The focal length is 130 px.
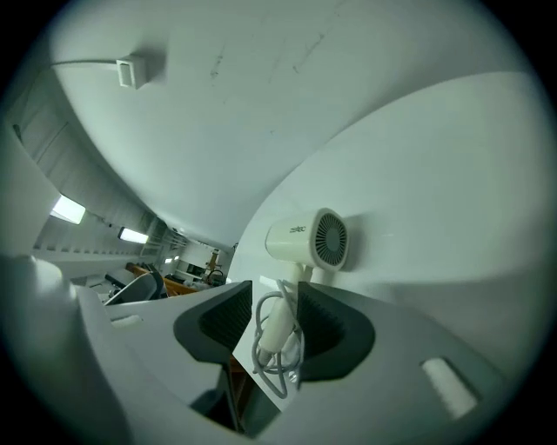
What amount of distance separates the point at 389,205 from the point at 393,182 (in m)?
0.030

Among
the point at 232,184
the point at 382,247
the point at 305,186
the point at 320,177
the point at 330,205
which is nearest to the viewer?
the point at 382,247

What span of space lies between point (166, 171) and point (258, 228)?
0.629 meters

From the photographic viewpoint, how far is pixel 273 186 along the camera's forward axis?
1.627 feet

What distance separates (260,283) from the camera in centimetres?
32.4

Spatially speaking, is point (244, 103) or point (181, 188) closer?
point (244, 103)

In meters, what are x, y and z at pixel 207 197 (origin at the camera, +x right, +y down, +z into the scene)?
(-0.438, -0.144, 0.749)

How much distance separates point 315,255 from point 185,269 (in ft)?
20.286

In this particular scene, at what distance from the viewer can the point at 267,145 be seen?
33.4 cm

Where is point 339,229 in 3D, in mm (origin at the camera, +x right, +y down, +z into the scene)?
(69, 9, 140)

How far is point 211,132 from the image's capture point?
0.322 metres

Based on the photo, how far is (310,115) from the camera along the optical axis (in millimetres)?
231

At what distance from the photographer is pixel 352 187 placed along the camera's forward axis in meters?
0.179

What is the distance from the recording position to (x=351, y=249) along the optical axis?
15.0cm

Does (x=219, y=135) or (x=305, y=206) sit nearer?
(x=305, y=206)

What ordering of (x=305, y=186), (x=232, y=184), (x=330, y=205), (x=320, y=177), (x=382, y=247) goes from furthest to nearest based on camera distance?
(x=232, y=184), (x=305, y=186), (x=320, y=177), (x=330, y=205), (x=382, y=247)

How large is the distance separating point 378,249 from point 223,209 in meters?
0.883

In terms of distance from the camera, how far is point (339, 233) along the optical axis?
14.0 centimetres

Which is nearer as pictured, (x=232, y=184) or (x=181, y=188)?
(x=232, y=184)

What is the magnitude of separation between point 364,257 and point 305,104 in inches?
11.56

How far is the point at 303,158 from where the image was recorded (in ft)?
1.126

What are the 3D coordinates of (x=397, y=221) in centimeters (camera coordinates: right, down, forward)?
(12.5, 0.0, 11.0)

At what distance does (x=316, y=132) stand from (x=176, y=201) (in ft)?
4.022
